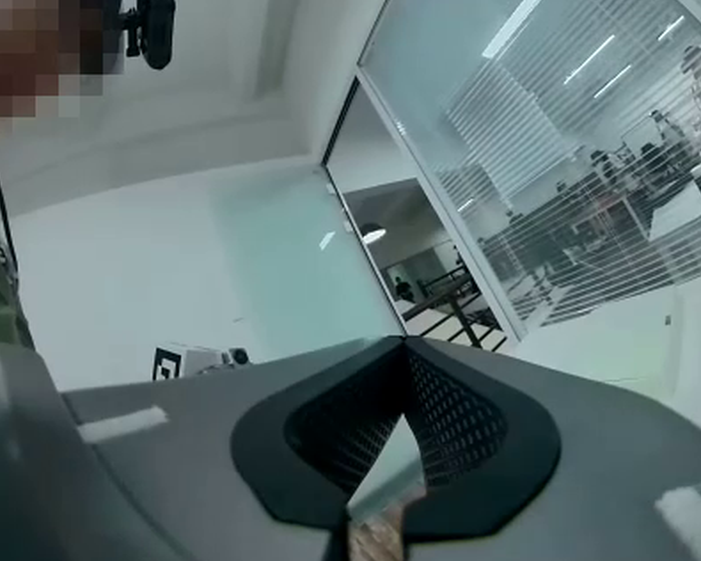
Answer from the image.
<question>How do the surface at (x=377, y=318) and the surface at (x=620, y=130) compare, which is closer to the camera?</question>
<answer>Pretty sure it's the surface at (x=620, y=130).</answer>
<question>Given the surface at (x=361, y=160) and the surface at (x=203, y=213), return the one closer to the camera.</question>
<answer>the surface at (x=203, y=213)</answer>
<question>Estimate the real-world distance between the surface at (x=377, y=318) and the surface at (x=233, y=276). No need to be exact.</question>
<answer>Straight line: 3ft.</answer>
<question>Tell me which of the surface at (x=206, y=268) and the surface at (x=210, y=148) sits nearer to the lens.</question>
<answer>I'd say the surface at (x=206, y=268).</answer>
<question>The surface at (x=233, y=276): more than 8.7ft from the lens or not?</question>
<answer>Nope</answer>
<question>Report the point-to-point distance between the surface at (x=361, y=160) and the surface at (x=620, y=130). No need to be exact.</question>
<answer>Just about 6ft.</answer>
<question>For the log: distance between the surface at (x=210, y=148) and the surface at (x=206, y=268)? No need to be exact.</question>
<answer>Best guess: 3ft.</answer>
